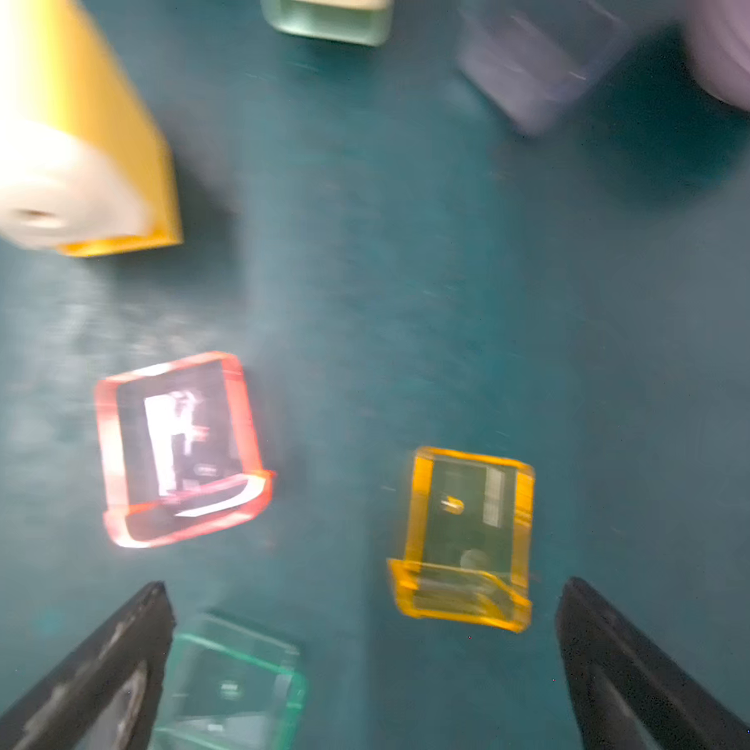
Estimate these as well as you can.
Would you say the end effector should go up or down, in its camera view, to point directly at the green tray at [231, 681]?
A. up B. down
=> B
Would the yellow tray at [465, 538] remain out ahead of the end effector after it moves 0.2m forward?
A. Yes B. No
=> B
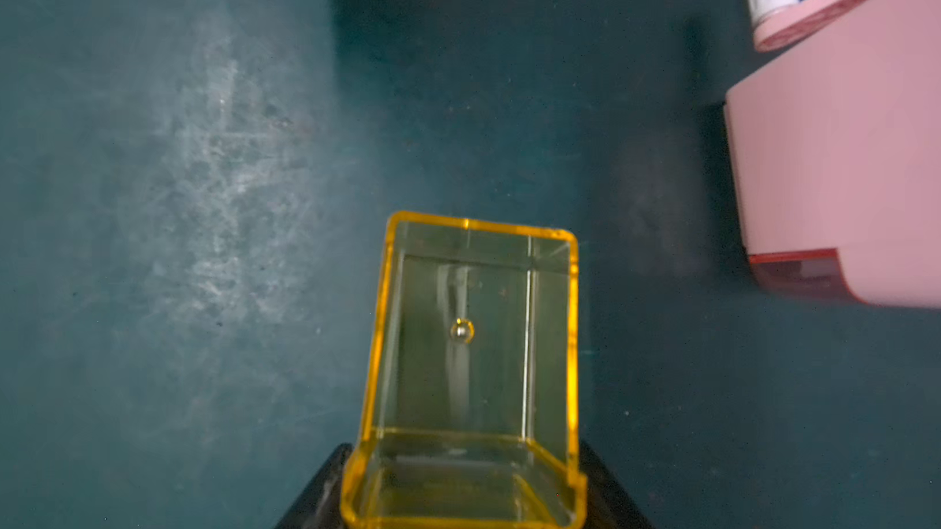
Would you say the end effector should go up or down, in its camera view, to point directly at the pink sharpener at [878, 146]?
A. up B. down
=> A
Would the pink sharpener at [878, 146] remain out ahead of the end effector after it moves 0.058m forward?
A. No B. Yes
=> A
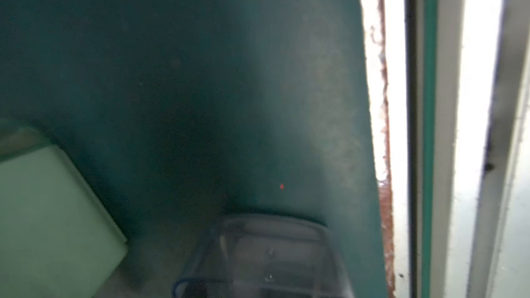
Would you say the end effector should go up or down, in its camera view, to point directly at the green sharpener at [34, 237]?
A. up B. down
=> A
